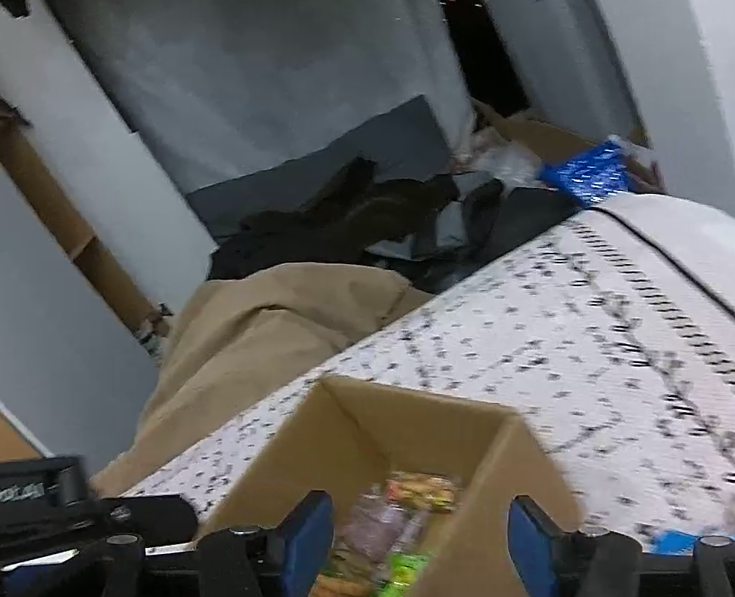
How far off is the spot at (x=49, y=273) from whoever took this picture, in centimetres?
Looks like 133.7 cm.

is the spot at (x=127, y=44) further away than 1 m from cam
Yes.

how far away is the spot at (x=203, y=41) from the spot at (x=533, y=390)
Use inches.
Somewhere around 68.5 in.

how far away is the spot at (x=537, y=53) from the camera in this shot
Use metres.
It's about 1.323 m away.

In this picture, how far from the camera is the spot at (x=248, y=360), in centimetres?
Roughly 74.6 cm.

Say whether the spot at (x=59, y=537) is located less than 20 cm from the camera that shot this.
Yes.

